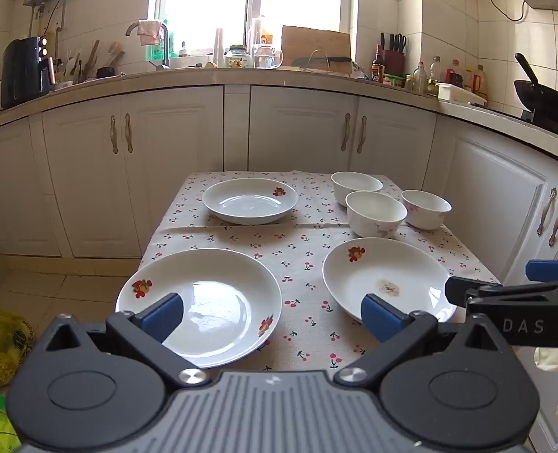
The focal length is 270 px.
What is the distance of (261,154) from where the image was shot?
934 mm

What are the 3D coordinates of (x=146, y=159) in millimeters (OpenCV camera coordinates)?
(-472, -242, 873)

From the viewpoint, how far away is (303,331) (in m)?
0.278

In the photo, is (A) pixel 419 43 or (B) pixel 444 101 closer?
(B) pixel 444 101

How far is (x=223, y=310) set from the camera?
0.964ft

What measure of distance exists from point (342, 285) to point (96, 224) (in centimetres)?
104.8

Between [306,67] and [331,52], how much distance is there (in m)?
0.163

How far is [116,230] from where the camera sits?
987mm

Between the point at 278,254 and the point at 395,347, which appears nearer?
the point at 395,347

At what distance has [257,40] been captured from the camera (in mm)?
1096

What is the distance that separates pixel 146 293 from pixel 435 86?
1377 millimetres

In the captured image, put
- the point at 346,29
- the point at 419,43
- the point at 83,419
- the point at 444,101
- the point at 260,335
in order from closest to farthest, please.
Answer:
the point at 83,419 < the point at 260,335 < the point at 444,101 < the point at 419,43 < the point at 346,29

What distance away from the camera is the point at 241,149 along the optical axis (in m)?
0.915

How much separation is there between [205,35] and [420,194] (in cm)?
129.2

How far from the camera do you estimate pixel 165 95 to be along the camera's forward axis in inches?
30.60

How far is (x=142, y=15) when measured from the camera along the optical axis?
0.944 m

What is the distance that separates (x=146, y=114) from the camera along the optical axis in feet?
2.612

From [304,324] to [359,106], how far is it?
84.6cm

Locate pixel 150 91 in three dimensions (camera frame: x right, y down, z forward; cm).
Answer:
(-42.2, -45.3, 75.6)

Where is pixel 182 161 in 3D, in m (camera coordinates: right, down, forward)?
(-0.340, -0.230, 0.902)

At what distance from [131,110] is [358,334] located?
93.2cm

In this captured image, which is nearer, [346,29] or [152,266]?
[152,266]

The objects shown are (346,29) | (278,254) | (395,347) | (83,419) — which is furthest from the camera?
(346,29)
